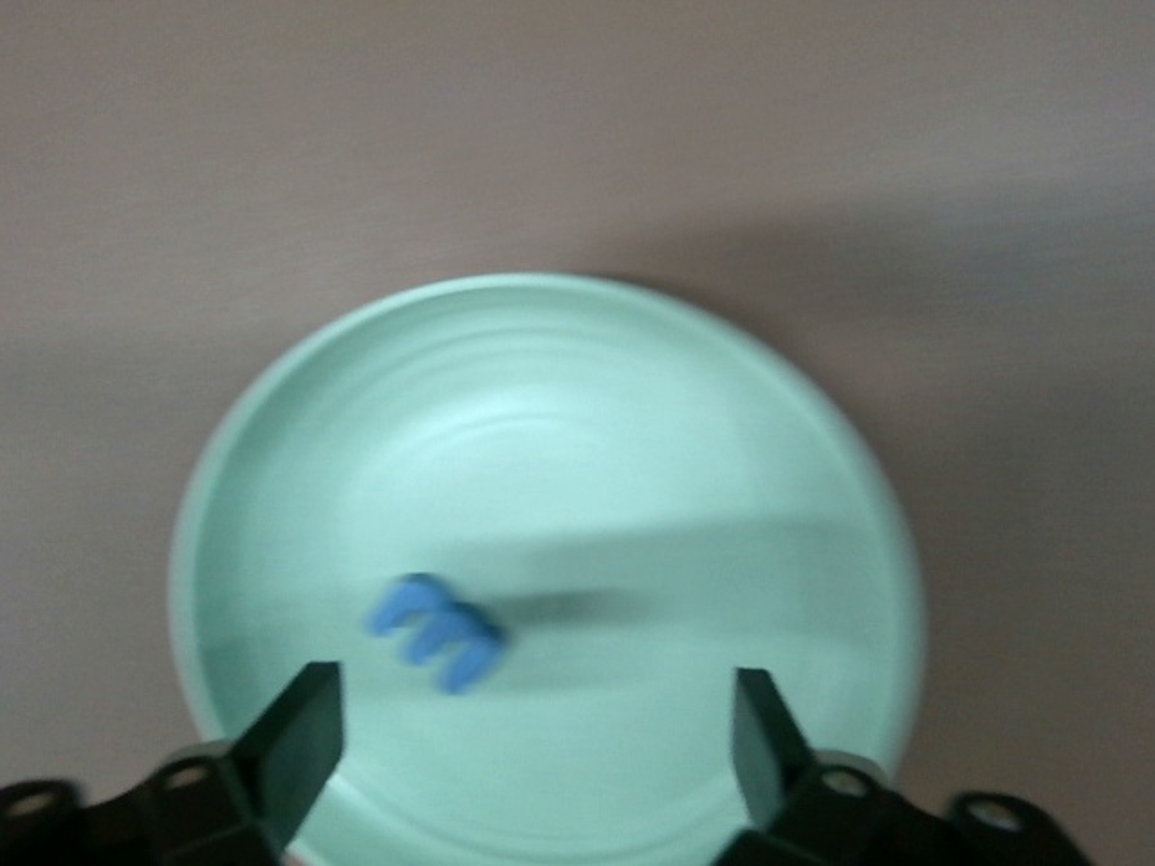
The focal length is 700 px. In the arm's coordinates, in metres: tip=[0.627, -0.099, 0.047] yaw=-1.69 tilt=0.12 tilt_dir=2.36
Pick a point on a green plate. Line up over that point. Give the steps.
Green plate: at (598, 469)
Where the gripper would land: (559, 623)
Error right in the picture ≈ 0.013 m
Error up in the picture ≈ 0.047 m
Picture right, in the arm's axes = (cos(yaw), sin(yaw)) = (cos(-1.69), sin(-1.69)) = (-0.119, -0.993)
Picture up, in the arm's axes = (-sin(yaw), cos(yaw)) = (0.993, -0.119)
Move = error right × picture right + error up × picture up = 0.013 × (-0.119, -0.993) + 0.047 × (0.993, -0.119) = (0.045, -0.019) m
New position = tip + move = (0.627, -0.099) + (0.045, -0.019) = (0.672, -0.118) m
Length of the move = √(0.045² + (-0.019)²) = 0.049 m
Lined up to begin with (within 0.02 m)? 0.049 ≥ 0.02, so no
